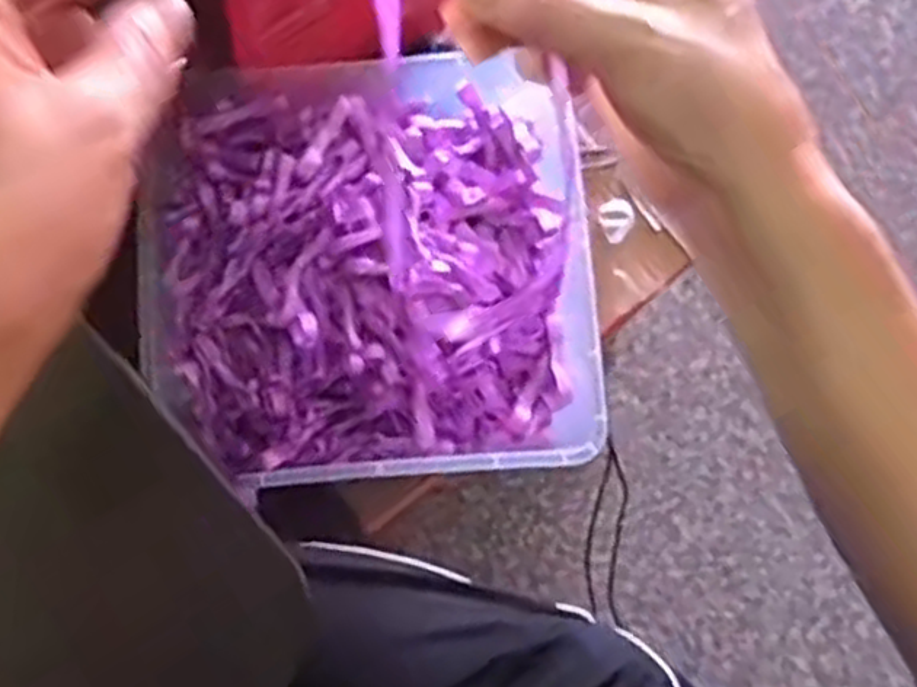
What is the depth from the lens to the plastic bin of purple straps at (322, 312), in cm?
68.9
